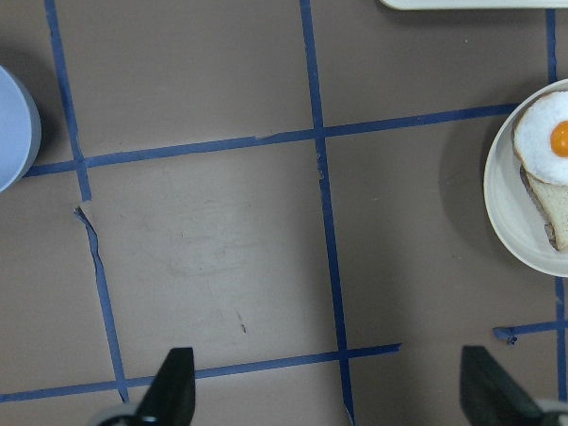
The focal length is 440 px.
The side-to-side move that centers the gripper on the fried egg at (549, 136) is 0.23 m right.
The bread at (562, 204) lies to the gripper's right.
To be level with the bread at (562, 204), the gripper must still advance 0.28 m.
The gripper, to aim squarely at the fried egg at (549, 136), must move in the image up.
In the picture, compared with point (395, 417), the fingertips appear higher.
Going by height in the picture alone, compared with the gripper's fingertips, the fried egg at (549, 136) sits higher.
